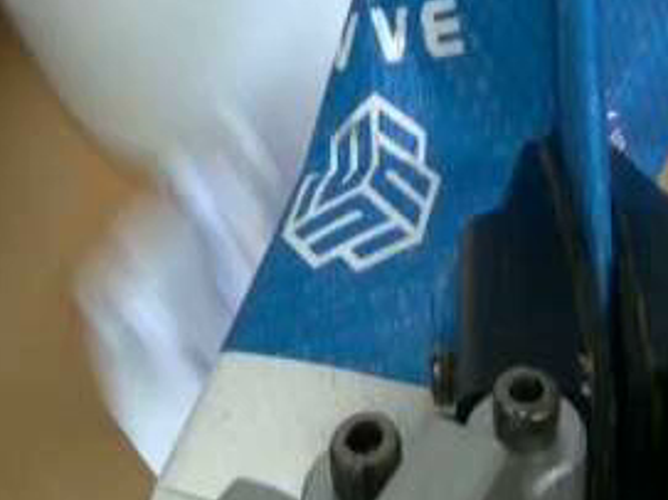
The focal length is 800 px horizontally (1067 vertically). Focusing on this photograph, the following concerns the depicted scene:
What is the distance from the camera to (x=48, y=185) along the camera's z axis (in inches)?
16.65

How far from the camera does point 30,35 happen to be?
1.220 feet

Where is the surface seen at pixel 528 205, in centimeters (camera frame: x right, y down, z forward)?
(3.0, -0.5, 11.8)

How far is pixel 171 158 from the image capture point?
36.0cm

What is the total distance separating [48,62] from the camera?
37.8 centimetres

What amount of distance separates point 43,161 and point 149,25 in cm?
14.6

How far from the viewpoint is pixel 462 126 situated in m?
0.15

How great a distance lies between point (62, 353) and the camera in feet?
1.22

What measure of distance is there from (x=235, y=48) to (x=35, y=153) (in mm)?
173

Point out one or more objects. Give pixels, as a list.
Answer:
- cup [494,77]

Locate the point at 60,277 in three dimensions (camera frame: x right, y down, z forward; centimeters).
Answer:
(-12.2, 0.8, 39.3)

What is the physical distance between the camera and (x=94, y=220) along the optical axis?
40.4cm

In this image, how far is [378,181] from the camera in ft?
0.51
